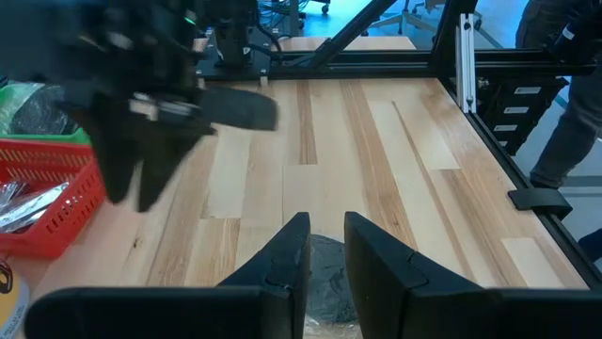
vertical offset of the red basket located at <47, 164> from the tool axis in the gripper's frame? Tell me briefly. You'd move 2.0 in down.
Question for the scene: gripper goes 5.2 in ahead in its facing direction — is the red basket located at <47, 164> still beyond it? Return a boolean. true
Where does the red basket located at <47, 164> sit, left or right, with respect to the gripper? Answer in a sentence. From the hand's current position, the red basket located at <47, 164> is to the left.
